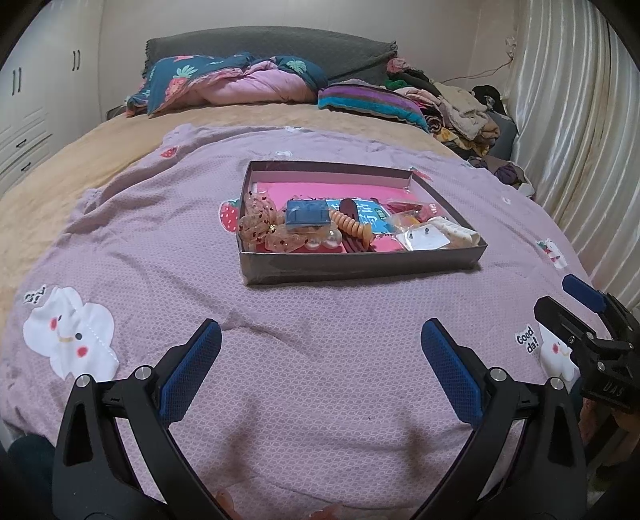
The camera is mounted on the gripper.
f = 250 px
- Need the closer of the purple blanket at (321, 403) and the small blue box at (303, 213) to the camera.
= purple blanket
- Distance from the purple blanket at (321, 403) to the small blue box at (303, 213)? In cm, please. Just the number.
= 16.7
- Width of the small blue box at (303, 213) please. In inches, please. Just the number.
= 1.1
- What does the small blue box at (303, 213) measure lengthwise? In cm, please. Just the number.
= 4.3
